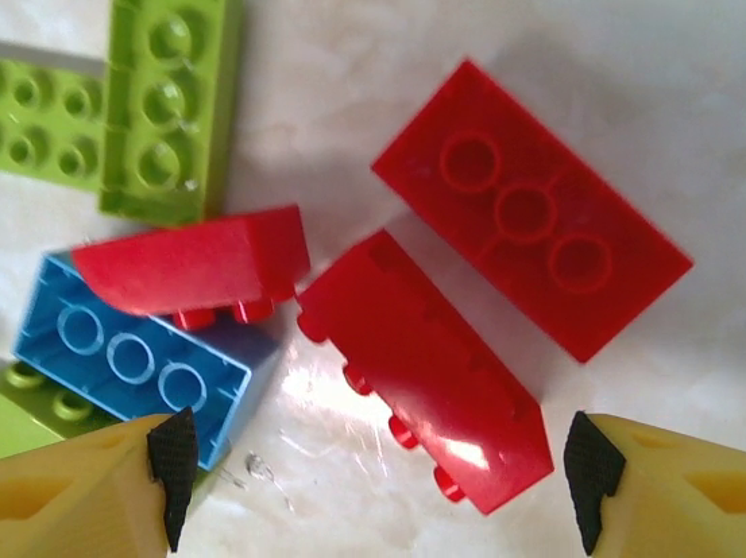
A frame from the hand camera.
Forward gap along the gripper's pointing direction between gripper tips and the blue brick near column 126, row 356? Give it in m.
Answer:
0.047 m
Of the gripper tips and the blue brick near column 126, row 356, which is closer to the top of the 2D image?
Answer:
the blue brick near column 126, row 356
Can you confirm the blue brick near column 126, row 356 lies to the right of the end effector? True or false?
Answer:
false
